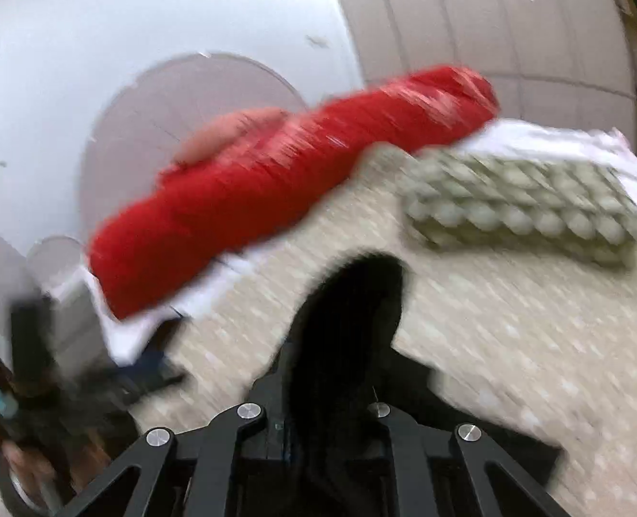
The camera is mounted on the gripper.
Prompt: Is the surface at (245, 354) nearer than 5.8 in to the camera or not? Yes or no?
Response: no

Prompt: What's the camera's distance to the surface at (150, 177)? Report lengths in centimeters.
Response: about 123.6 cm

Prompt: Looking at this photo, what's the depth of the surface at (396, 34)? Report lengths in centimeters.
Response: about 169.7 cm

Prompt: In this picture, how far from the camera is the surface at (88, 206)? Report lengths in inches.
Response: about 41.7 in

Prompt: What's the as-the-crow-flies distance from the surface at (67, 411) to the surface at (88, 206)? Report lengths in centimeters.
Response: about 135.1 cm

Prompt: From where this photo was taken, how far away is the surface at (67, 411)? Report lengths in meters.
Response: about 0.116 m

